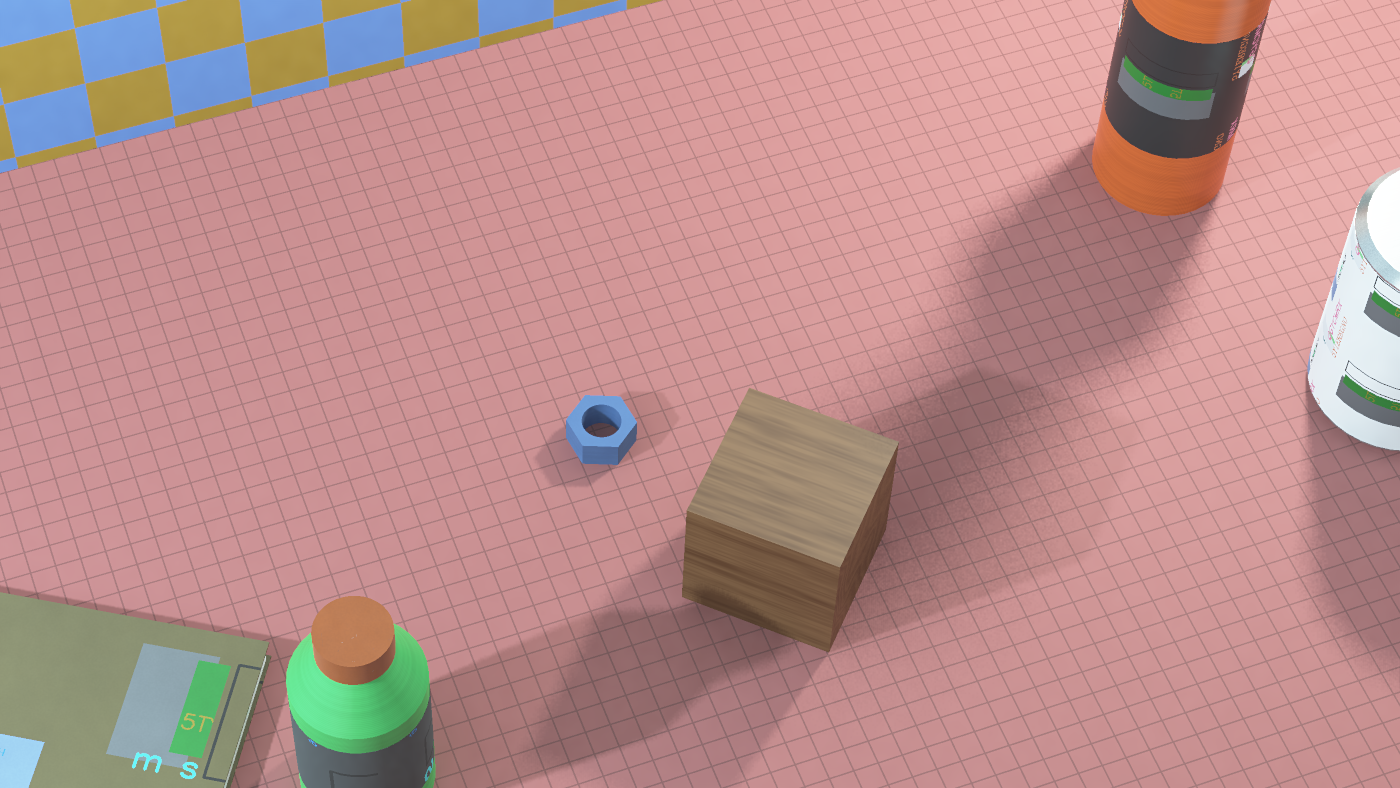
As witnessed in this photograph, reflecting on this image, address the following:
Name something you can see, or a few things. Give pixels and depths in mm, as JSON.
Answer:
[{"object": "block", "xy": [788, 519], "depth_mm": 1244}, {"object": "bottle", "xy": [360, 701], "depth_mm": 1164}]

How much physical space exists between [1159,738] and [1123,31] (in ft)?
0.997

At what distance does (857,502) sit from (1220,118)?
25.8 cm

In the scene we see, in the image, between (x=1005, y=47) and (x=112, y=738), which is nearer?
(x=112, y=738)

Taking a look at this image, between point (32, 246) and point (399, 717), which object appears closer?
point (399, 717)

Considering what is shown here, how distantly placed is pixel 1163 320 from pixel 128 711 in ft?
1.552

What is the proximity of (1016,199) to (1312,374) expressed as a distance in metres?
0.157

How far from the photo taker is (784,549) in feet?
4.061

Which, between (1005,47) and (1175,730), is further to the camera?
(1005,47)

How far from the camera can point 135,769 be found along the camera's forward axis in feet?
4.035

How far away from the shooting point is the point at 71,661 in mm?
1257

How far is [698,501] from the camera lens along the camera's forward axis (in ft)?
4.091

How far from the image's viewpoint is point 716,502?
124.7cm

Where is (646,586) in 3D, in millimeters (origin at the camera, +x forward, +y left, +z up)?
(1299, 22, -78)

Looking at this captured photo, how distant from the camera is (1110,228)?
1.415m

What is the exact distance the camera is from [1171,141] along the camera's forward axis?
4.521ft

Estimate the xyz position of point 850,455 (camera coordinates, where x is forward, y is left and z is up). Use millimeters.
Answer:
(1262, -59, -24)

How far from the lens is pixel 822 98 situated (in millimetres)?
1452
